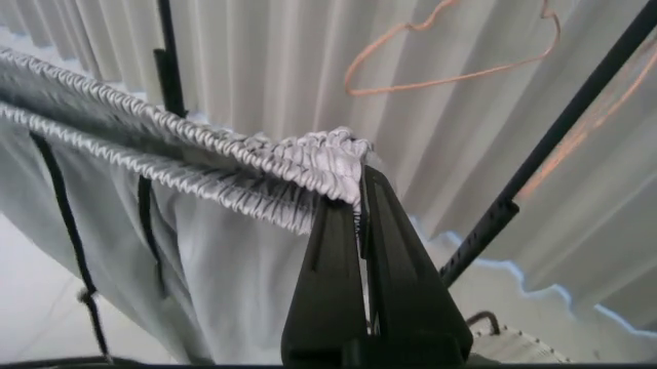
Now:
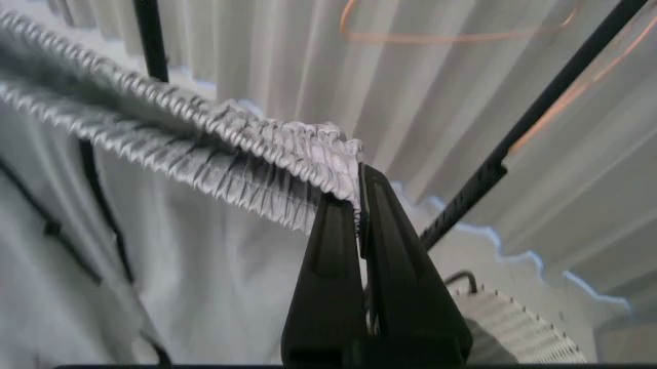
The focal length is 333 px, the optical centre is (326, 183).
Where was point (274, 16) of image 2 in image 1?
[285, 65]
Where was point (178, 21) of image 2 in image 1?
[196, 73]
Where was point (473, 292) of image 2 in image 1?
[496, 334]
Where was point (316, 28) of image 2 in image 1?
[325, 74]
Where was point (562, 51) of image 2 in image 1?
[565, 85]
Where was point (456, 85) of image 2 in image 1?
[463, 121]
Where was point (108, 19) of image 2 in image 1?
[132, 75]
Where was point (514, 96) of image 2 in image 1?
[523, 130]
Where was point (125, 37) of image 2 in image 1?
[147, 89]
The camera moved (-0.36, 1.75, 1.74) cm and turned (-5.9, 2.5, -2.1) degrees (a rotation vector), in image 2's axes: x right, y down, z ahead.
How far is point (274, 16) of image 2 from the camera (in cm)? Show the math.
In image 1: (285, 65)
Lens distortion: small
Corrected for the turn = (285, 65) rotated by (5.9, -2.5, 2.1) degrees = (273, 22)
Shift in y = 22 - 16 = 6 px, too small to triangulate
Depth ~ 123.0 cm
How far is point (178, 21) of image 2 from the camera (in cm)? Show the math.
In image 1: (196, 73)
Lens distortion: small
Corrected for the turn = (196, 73) rotated by (5.9, -2.5, 2.1) degrees = (178, 26)
Shift in y = 26 - 21 = 5 px, too small to triangulate
Depth ~ 145.0 cm
